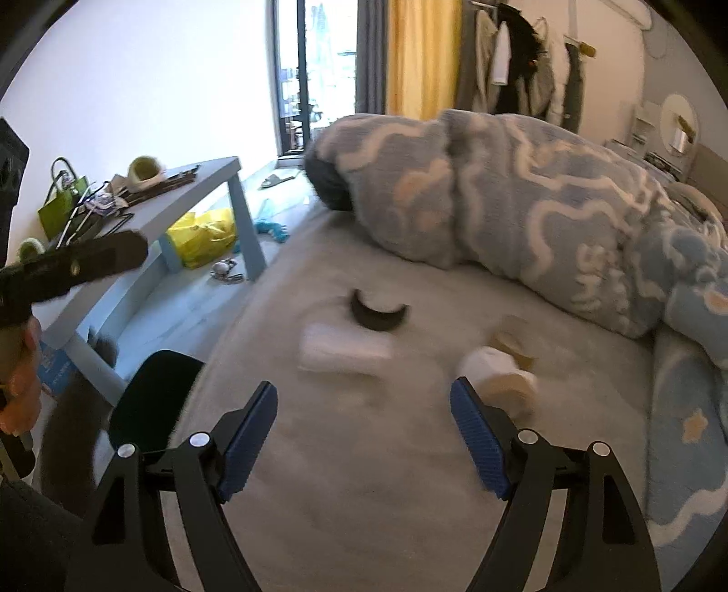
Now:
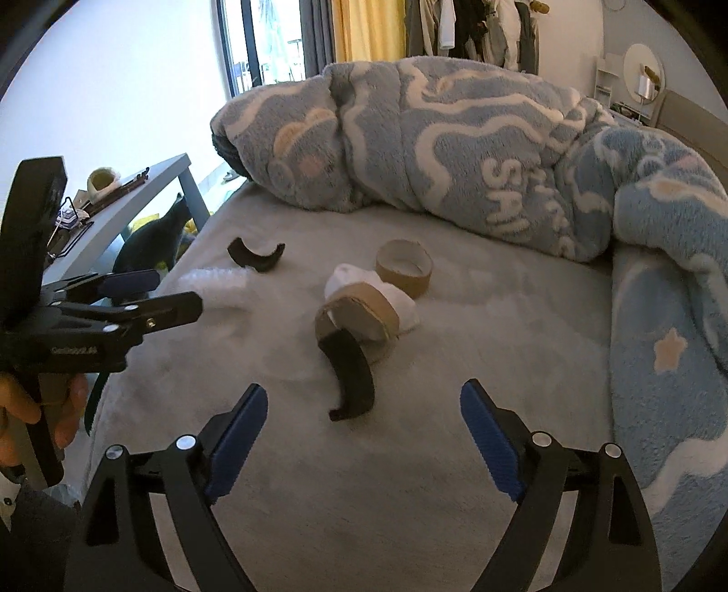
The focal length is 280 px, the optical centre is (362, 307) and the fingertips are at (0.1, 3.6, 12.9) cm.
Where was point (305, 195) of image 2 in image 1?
[412, 247]
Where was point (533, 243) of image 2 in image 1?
[598, 320]
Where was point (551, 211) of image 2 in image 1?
[618, 294]
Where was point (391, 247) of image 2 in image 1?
[504, 323]
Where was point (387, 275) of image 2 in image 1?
[517, 358]
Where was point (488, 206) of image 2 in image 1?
[576, 287]
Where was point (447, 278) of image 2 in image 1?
[543, 353]
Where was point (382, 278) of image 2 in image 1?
[517, 362]
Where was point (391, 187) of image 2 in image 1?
[497, 256]
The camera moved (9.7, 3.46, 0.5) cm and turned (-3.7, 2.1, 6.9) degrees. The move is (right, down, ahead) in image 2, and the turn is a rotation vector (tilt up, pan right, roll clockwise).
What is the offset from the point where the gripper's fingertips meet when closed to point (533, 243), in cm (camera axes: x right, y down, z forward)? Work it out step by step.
Same point in image 1: (598, 320)
Lens distortion: too large to triangulate
Depth ≈ 25.8 cm
Right of the camera ≈ 18.6 cm
Down from the camera ≈ -6.9 cm
Offset = (right, down, depth) - fingertips = (18.6, -6.9, 25.8) - (0.1, 3.6, 12.9) = (18.5, -10.5, 12.9) cm
Between the fingers? no
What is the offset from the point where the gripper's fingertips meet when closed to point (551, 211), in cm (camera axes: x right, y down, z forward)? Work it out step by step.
Same point in image 1: (618, 294)
Lens distortion: too large to triangulate
Depth ≈ 23.9 cm
Right of the camera ≈ 20.4 cm
Down from the camera ≈ -10.3 cm
Offset = (right, down, depth) - fingertips = (20.4, -10.3, 23.9) - (0.1, 3.6, 12.9) = (20.3, -13.9, 11.0) cm
Between the fingers? no
